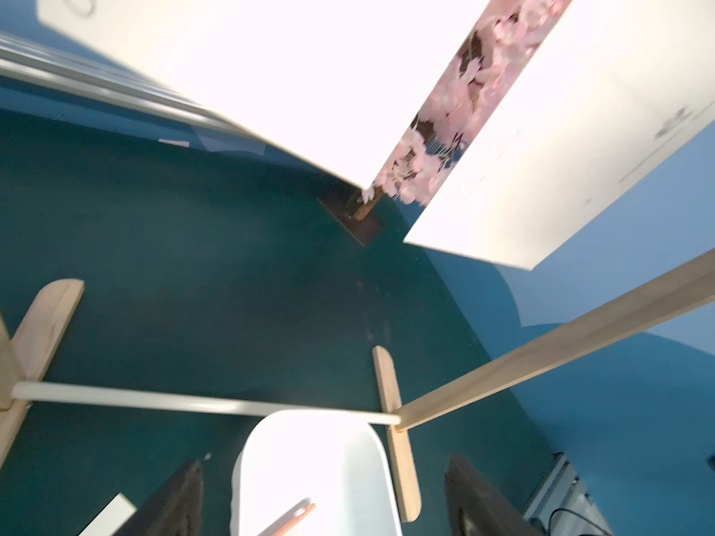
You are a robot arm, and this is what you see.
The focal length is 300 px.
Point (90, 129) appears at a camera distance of 15.0 inches.
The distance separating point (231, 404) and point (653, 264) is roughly 26.4 inches.
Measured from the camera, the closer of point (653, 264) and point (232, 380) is point (232, 380).
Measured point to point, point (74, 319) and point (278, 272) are 9.7 inches apart.
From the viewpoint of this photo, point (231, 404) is 11.4 inches away.
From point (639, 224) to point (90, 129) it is 33.2 inches.
